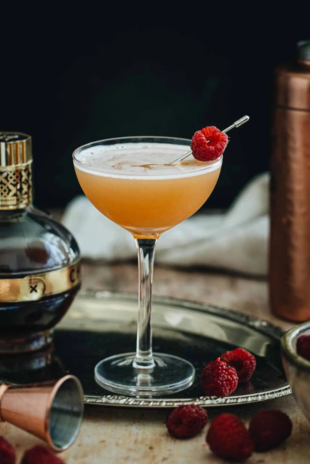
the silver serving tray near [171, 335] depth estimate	0.794 m
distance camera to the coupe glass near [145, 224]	0.704 m
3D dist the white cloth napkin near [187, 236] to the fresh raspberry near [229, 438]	0.424 m
